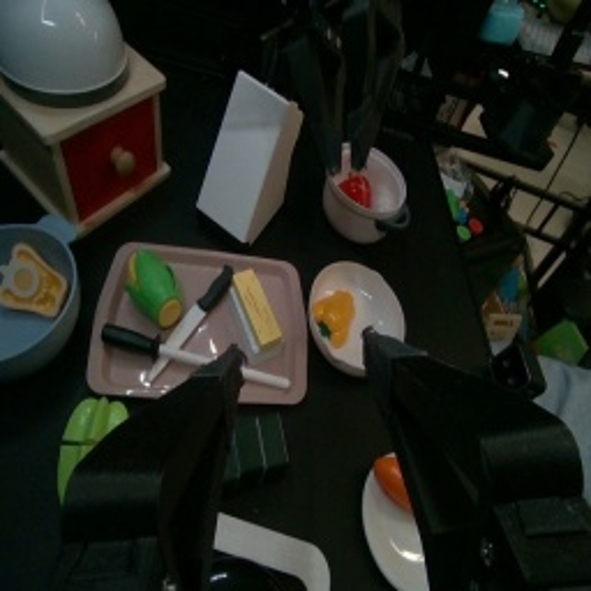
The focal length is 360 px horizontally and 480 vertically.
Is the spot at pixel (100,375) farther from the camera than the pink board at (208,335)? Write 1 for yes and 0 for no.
0
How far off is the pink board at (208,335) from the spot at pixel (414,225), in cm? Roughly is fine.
36 cm
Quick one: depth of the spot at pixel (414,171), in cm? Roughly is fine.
Maybe 65 cm.
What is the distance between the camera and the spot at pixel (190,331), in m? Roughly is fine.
That's 0.38 m.
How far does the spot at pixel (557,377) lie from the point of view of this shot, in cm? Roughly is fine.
Depth: 67 cm.
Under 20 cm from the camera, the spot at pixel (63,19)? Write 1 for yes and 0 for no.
0
